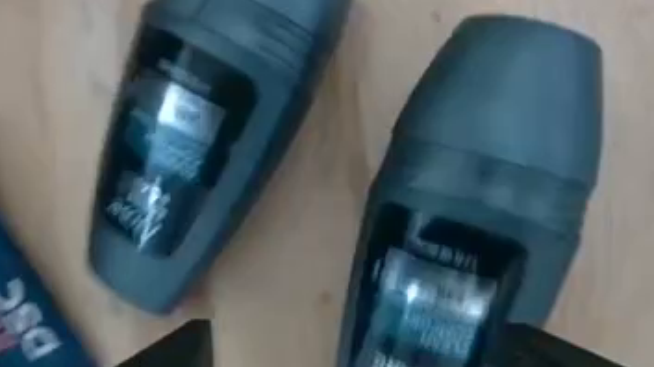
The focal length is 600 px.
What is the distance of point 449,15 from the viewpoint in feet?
0.55

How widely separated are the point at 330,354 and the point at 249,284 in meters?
0.03

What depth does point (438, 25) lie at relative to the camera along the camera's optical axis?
169 mm

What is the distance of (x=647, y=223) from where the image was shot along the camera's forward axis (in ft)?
0.51

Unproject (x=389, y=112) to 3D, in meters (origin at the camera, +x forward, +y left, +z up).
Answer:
(0.167, -0.017, 0.019)

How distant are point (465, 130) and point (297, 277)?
0.215ft

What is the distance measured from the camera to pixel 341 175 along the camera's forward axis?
0.545 ft

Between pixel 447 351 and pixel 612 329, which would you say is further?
pixel 612 329

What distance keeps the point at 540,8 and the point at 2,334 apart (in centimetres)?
17.2

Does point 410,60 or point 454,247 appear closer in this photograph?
point 454,247

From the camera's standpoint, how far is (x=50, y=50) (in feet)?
0.60

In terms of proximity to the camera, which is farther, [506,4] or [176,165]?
[506,4]

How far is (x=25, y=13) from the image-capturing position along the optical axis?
186 mm

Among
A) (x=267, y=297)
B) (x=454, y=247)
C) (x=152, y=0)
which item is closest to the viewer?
(x=454, y=247)

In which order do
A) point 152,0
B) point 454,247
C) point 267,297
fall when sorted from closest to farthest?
point 454,247
point 152,0
point 267,297

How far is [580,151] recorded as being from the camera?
4.84 inches

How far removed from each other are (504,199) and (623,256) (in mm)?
56

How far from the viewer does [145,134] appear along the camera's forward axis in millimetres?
138

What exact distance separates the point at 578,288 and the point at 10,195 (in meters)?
0.17

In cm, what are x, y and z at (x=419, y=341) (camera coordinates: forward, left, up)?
(12.6, -2.0, -3.4)

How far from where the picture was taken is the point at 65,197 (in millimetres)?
176

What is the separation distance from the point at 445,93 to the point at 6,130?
0.13 meters

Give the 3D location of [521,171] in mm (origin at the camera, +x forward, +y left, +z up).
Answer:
(119, -38, 2)
